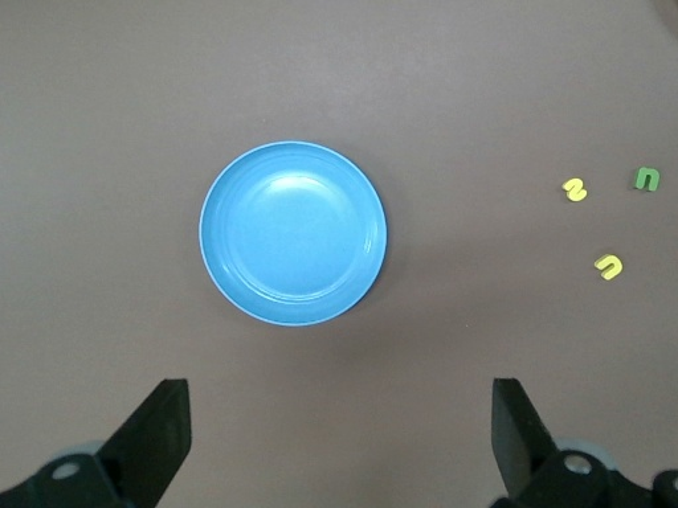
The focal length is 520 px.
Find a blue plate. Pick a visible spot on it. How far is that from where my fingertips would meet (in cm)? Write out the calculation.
Where the fingertips would meet: pixel (342, 390), depth: about 16.4 cm
Blue plate: pixel (293, 217), depth: about 56.0 cm
Ahead = object depth - fingertip depth = 56.0 - 16.4 = 39.6 cm
Right of the fingertips: about -7.8 cm
Down from the fingertips: about -3.9 cm
Total distance = sqrt(ahead^2 + right^2 + down^2) = sqrt(39.6^2 + (-7.8)^2 + (-3.9)^2) = 40.5 cm
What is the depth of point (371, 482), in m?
0.59
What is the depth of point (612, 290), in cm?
56.9
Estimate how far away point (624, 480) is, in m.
0.11
